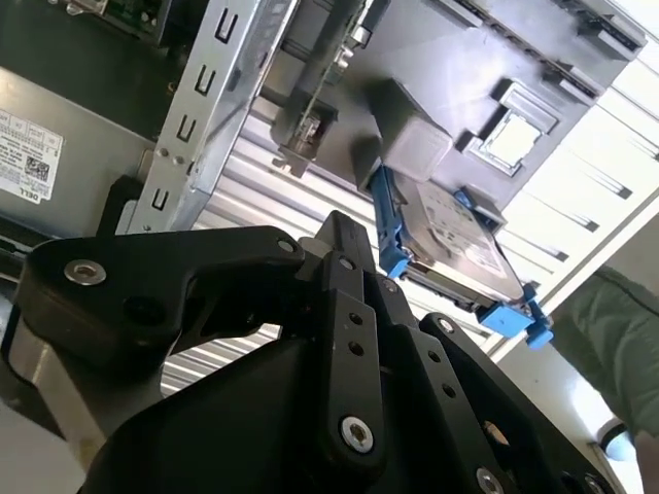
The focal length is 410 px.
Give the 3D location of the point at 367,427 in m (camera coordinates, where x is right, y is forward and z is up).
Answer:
(0.006, 0.065, -0.029)

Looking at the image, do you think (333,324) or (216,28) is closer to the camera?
(333,324)

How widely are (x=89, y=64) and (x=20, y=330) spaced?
8.06 inches

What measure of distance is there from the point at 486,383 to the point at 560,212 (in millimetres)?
347

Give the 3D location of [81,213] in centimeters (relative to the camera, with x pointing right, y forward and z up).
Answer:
(-12.8, 20.9, 1.7)

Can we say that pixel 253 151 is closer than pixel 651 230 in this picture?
Yes

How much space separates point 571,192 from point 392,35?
0.720 feet

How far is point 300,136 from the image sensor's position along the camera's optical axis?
26.3 cm

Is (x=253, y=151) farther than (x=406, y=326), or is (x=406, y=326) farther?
(x=253, y=151)

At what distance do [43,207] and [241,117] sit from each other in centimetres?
16.6

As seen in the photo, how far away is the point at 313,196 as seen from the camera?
0.374m

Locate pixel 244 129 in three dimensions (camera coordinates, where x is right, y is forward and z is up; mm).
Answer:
(-71, 342, 99)

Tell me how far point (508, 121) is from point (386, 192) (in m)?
0.124

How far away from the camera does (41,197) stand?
20.5 cm

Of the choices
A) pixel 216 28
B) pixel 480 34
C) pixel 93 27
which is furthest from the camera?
pixel 480 34

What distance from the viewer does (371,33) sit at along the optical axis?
23.5 cm

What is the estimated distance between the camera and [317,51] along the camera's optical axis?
1.018 ft

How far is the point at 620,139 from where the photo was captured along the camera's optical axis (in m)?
0.347

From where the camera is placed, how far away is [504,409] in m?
0.092

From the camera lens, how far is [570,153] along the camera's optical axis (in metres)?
0.353

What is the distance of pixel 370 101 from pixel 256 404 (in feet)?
0.973

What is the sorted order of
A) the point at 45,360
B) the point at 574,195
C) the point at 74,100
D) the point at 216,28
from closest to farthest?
the point at 45,360
the point at 216,28
the point at 74,100
the point at 574,195

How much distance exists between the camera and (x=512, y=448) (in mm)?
86
